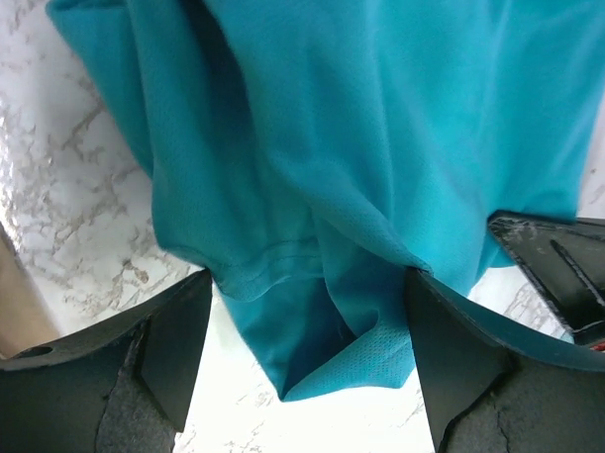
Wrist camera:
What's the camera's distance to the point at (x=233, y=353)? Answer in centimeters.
20.1 cm.

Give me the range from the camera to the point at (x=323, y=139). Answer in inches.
4.6 in.

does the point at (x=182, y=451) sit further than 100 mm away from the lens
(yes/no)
Yes.

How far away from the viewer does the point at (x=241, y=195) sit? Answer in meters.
0.131 m.

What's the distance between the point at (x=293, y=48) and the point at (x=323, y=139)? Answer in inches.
1.0 in.

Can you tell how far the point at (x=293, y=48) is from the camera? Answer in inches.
4.1 in.

